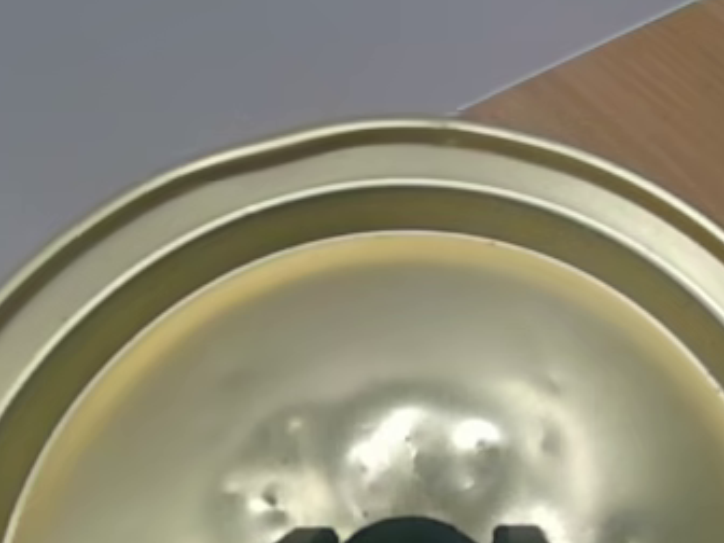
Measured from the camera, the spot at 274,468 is 142 millimeters away.
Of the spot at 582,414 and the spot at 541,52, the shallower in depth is the spot at 582,414.
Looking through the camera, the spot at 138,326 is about 152 millimeters away.
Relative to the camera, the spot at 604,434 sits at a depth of 139 millimeters.
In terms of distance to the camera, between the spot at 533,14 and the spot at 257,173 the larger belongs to the spot at 533,14.
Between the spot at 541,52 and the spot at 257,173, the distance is 243 millimeters.
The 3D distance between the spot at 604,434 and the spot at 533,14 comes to 246 millimeters.
